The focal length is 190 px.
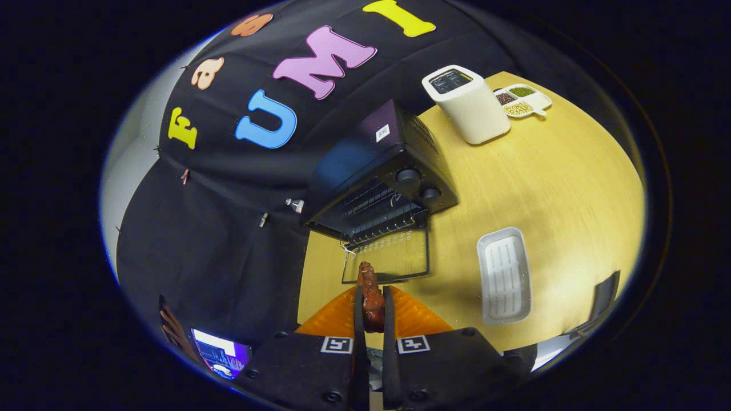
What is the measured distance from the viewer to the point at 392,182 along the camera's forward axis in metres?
0.281

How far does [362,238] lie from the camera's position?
1.544 ft

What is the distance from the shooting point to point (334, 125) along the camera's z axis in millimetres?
729

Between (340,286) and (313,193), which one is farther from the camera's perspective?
(340,286)

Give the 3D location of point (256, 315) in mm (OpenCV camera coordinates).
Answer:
(-688, 704, 797)

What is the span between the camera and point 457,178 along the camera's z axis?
1.233 feet

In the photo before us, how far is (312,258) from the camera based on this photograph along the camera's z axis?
0.780 meters

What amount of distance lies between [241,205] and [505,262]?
1.321 meters

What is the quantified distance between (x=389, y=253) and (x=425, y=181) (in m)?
0.233

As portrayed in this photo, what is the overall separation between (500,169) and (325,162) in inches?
16.74

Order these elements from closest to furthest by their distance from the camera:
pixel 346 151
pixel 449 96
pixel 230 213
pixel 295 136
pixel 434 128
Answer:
pixel 449 96, pixel 346 151, pixel 434 128, pixel 295 136, pixel 230 213

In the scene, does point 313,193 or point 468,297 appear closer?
point 468,297

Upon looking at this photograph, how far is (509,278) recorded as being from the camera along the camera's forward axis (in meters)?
0.216

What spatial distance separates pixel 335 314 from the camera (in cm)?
9.0

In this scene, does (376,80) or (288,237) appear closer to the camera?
(376,80)

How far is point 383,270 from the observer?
17.09 inches

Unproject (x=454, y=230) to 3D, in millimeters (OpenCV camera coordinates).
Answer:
(161, 40, 336)

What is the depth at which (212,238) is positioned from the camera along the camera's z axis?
804mm

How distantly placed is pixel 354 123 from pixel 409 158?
60.4cm

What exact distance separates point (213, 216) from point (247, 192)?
0.293 metres

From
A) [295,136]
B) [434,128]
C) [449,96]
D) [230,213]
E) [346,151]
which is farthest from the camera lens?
[230,213]

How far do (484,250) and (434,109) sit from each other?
55.3 cm

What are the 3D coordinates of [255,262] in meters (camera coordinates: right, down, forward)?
(-0.701, 0.342, 0.941)
